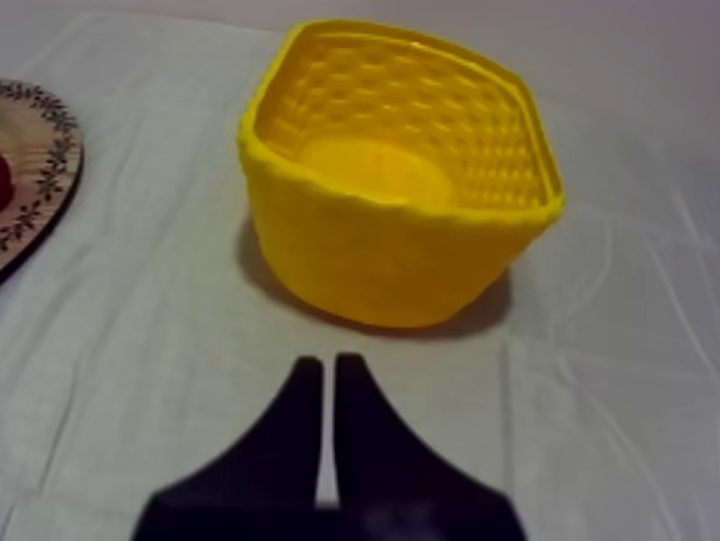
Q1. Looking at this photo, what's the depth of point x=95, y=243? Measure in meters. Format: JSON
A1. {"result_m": 0.335}

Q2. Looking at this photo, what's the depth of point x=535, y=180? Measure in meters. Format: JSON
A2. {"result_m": 0.331}

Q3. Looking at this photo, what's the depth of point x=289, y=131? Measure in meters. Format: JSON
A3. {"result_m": 0.396}

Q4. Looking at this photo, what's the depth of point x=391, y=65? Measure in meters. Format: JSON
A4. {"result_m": 0.417}

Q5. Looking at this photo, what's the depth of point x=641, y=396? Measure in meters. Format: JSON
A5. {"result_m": 0.341}

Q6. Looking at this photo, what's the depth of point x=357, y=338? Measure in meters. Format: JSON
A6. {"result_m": 0.329}

